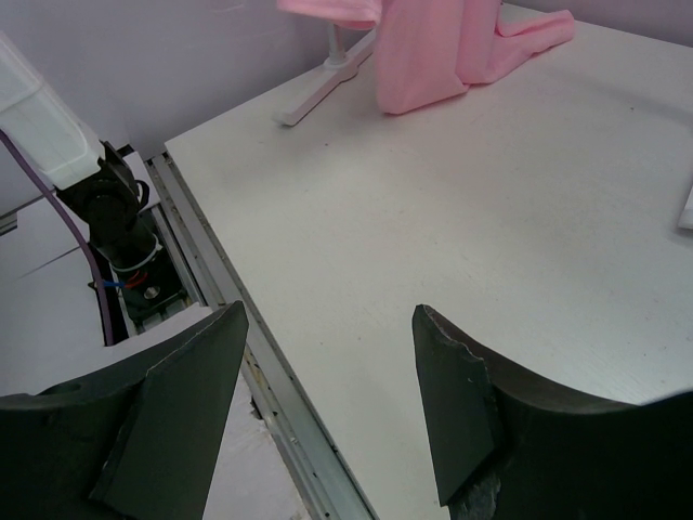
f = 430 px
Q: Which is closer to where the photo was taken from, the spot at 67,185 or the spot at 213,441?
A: spot at 213,441
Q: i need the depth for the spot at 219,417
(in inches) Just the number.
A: 4.8
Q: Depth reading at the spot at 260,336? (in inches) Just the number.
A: 17.4
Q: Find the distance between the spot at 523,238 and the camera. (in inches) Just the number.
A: 17.4
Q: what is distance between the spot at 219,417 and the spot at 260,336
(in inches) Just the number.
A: 12.8
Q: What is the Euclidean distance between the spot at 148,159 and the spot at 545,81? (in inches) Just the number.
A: 26.7
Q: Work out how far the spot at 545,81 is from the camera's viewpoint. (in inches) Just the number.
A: 24.2
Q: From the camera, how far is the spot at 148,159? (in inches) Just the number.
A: 30.5
